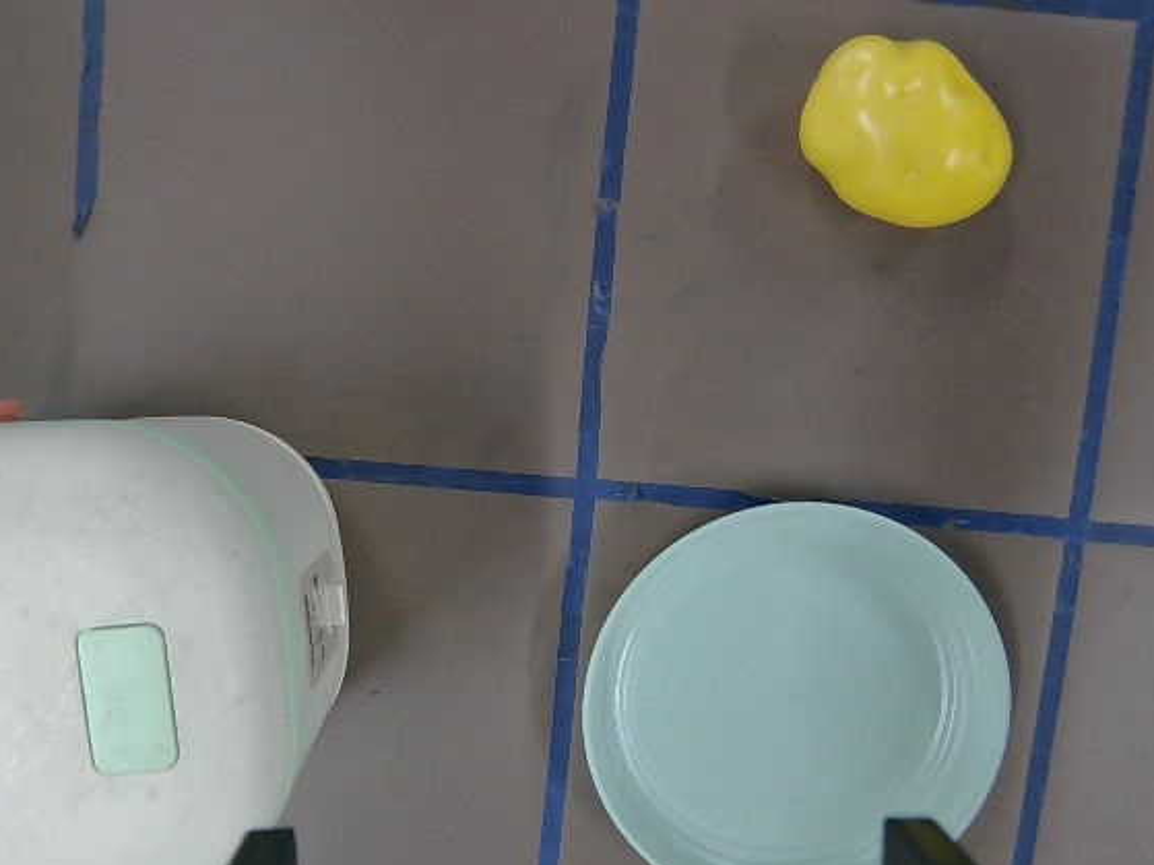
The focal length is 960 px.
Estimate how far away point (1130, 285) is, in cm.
44.9
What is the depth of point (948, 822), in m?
0.467
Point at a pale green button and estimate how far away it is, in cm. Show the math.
Position in the image: (120, 659)
Edges: (118, 625), (137, 773)
Size in the image = sqrt((137 - 118)^2 + (773 - 625)^2) = 149 px
True size: about 4.5 cm
Depth = focal length * true size / size in the image = 960 * 4.5 / 149 = 29.0 cm
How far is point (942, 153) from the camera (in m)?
0.398
